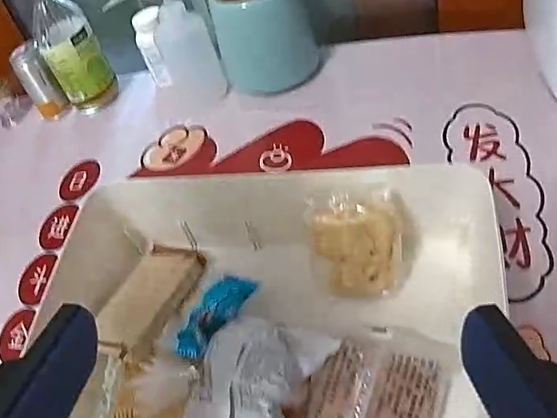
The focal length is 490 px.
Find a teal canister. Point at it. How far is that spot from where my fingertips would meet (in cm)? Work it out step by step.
Where the fingertips would meet: at (283, 306), depth ≈ 12.9 cm
Teal canister: at (270, 53), depth ≈ 51.8 cm
Ahead = object depth − fingertip depth = 51.8 − 12.9 = 38.9 cm
Right of the fingertips ≈ -1.0 cm
Down from the fingertips ≈ -16.5 cm
Straight-line distance = √(ahead² + right² + down²) = √(38.9² + (-1.0)² + (-16.5)²) = 42.3 cm
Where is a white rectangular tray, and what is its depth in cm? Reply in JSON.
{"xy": [248, 226], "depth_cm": 39.8}
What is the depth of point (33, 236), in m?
0.494
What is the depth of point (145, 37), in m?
0.566
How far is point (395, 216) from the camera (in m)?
0.334
